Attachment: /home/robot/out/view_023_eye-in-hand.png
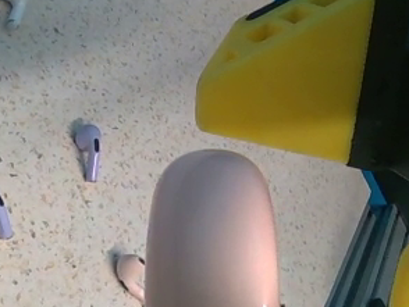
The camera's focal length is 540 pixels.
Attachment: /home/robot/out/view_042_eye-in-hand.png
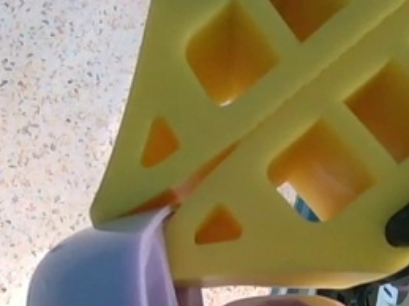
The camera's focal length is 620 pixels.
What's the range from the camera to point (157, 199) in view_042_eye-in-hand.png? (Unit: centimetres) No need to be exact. 8
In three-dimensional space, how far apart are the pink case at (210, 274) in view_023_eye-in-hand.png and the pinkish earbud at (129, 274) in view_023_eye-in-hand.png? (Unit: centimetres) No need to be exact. 23
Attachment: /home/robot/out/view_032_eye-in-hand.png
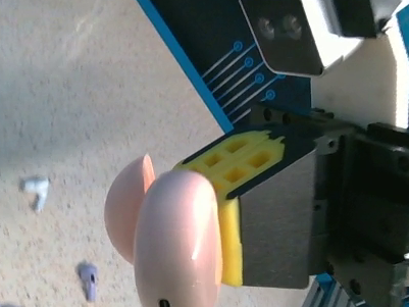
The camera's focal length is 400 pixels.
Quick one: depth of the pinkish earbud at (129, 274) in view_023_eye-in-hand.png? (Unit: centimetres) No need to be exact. 29
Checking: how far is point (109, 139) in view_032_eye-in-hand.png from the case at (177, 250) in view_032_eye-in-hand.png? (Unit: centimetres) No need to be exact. 40
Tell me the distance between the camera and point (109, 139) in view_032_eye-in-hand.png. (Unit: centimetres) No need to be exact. 49
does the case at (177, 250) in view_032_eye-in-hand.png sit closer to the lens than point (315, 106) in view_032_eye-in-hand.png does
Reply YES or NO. YES
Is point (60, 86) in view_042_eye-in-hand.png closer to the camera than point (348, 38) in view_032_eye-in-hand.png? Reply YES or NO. NO
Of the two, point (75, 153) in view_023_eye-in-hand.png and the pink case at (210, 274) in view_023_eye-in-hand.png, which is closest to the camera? pink case at (210, 274) in view_023_eye-in-hand.png
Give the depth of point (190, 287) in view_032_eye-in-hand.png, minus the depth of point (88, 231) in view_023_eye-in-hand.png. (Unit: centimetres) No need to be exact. -19
